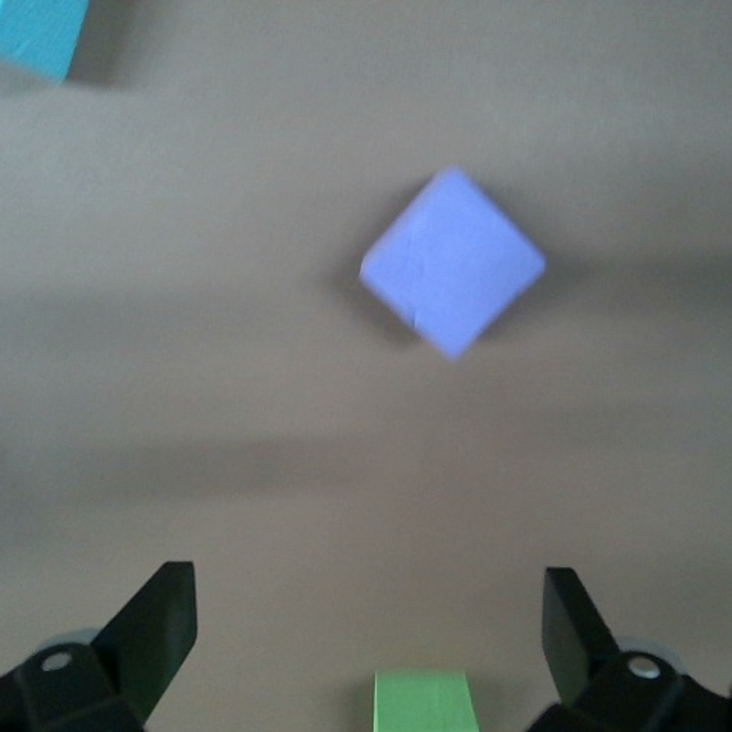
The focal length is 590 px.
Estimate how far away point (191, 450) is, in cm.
33.5
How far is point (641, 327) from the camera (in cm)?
32.8
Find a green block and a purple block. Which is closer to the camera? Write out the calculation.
Green block: at (424, 702), depth ≈ 36.4 cm
Purple block: at (453, 263), depth ≈ 25.6 cm
Compare the depths: 25.6 < 36.4
Closer: purple block
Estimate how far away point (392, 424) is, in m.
0.336
